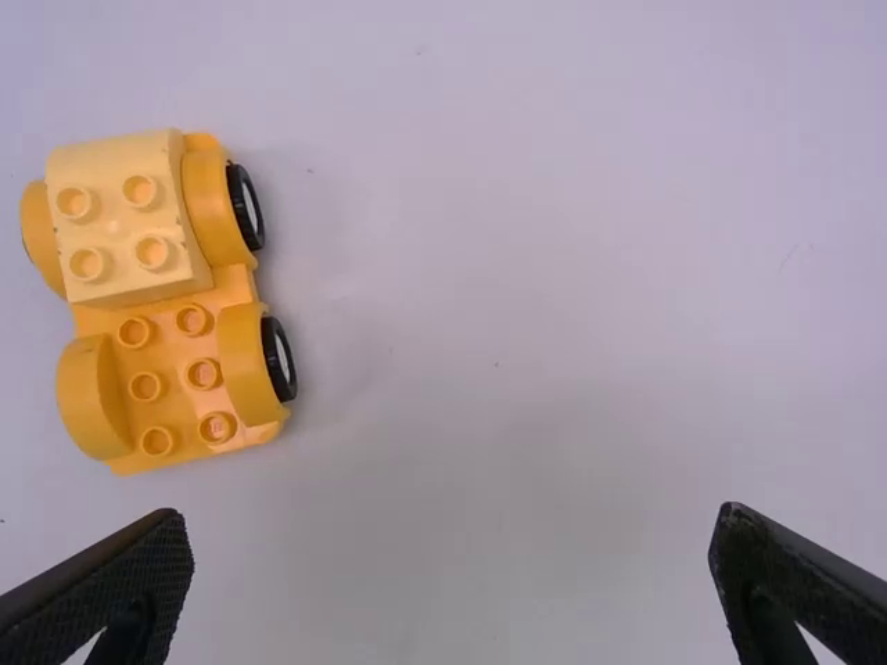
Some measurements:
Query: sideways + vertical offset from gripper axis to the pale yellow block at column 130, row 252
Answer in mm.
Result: 81 millimetres to the left / 32 millimetres up.
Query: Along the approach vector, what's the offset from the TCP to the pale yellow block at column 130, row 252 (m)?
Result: 0.063 metres.
